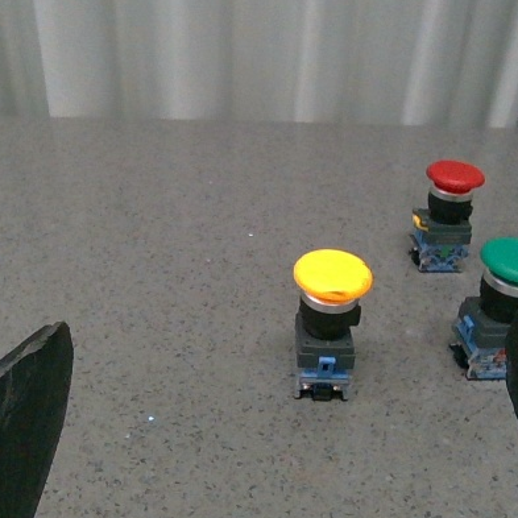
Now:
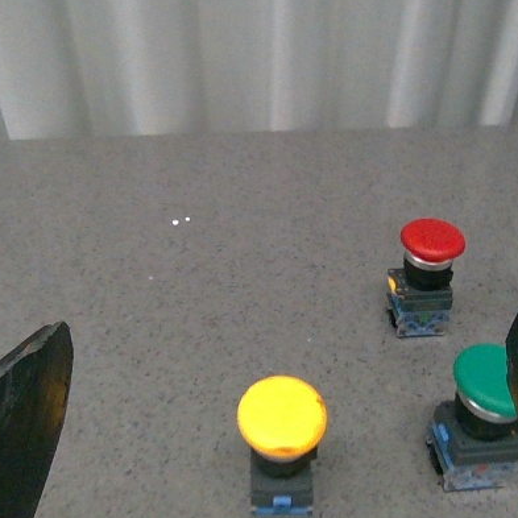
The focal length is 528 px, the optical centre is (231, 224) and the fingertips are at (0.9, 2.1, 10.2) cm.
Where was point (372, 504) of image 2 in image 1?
[403, 386]
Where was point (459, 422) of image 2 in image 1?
[483, 310]
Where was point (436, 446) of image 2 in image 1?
[460, 340]
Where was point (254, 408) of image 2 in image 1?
[308, 267]
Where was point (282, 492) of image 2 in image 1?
[328, 351]
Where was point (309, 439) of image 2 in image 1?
[358, 287]
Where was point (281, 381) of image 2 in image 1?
[331, 252]
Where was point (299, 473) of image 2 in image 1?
[344, 336]
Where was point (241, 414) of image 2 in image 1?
[297, 270]
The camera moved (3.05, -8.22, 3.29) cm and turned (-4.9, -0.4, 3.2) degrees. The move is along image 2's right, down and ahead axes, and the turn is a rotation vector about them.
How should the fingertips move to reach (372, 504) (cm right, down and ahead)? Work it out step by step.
Match in image 1: (403, 386)
Lens distortion: small
With the camera's turn undone = (403, 386) rotated by (4.9, 0.4, -3.2) degrees = (411, 328)
Parallax in y = 328 - 504 = -176 px
Pixels from centre = 328 - 224 = 104 px
Depth = (focal length * move down - pixels from centre * move ahead) / parallax = (528 * (-8.22) - 104 * 3.29) / (-176) = (-4340.16 - 342.16) / (-176) = -4682.32 / (-176) = 26.6 cm
Right of the camera ~ 7.2 cm
Down from the camera ~ 14.3 cm
From the fingertips = (right, down, depth) - fingertips = (7.2, 14.3, 26.6) - (0.9, 2.1, 10.2) = (6.3, 12.2, 16.4) cm
Between the fingers? no
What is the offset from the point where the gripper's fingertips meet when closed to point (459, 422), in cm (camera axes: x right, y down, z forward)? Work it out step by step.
Match in image 1: (483, 310)
Lens distortion: small
With the camera's turn undone = (483, 310) rotated by (4.9, 0.4, -3.2) degrees = (488, 250)
Parallax in y = 250 - 422 = -172 px
Pixels from centre = 250 - 224 = 26 px
Depth = (focal length * move down - pixels from centre * move ahead) / parallax = (528 * (-8.22) - 26 * 3.29) / (-172) = (-4340.16 - 85.54) / (-172) = -4425.7 / (-172) = 25.7 cm
Right of the camera ~ 11.3 cm
Down from the camera ~ 9.8 cm
From the fingertips = (right, down, depth) - fingertips = (11.3, 9.8, 25.7) - (0.9, 2.1, 10.2) = (10.4, 7.7, 15.5) cm
Between the fingers? no
